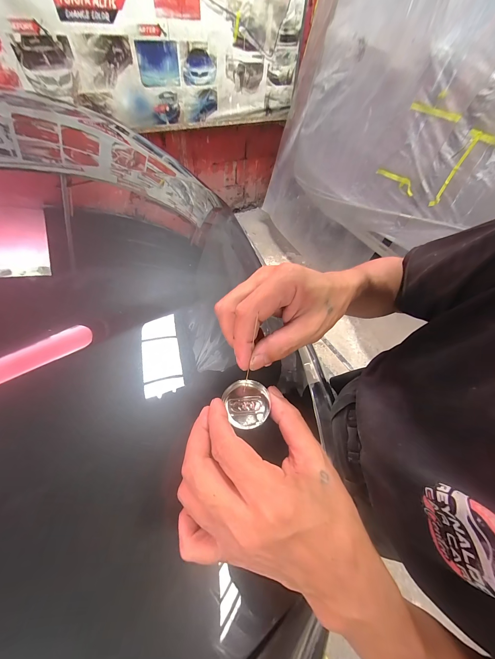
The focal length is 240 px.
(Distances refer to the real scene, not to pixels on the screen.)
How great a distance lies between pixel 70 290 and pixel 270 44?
2.034 metres

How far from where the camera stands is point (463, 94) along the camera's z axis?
81.3 centimetres

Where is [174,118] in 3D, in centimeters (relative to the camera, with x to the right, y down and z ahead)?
(-54.9, -159.6, 180.9)

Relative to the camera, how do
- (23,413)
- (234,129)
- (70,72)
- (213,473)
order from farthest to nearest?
(234,129)
(70,72)
(23,413)
(213,473)

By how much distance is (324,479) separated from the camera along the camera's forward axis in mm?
161

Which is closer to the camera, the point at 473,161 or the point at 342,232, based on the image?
the point at 473,161

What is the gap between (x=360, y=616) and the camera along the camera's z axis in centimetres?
14.2

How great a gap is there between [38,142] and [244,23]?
1382 mm

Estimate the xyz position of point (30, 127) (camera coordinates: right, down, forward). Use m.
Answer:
(-0.918, -0.855, 1.011)

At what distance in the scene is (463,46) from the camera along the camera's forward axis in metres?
0.799

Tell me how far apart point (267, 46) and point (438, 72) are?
1253 mm

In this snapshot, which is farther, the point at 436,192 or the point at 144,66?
the point at 144,66

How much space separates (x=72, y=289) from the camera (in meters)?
1.533

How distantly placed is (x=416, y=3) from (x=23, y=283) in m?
2.202

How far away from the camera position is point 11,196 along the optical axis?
1.314 metres

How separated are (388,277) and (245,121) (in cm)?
234.3

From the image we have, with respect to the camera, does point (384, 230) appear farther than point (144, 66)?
No

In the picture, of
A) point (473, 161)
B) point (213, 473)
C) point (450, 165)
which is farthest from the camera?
point (450, 165)

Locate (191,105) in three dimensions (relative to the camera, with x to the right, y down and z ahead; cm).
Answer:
(-41.8, -166.3, 177.1)

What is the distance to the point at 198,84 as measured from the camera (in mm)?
1651

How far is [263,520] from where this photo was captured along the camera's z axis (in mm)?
129

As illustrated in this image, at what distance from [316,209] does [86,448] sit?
1786 mm

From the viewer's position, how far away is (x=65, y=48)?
122.6 cm
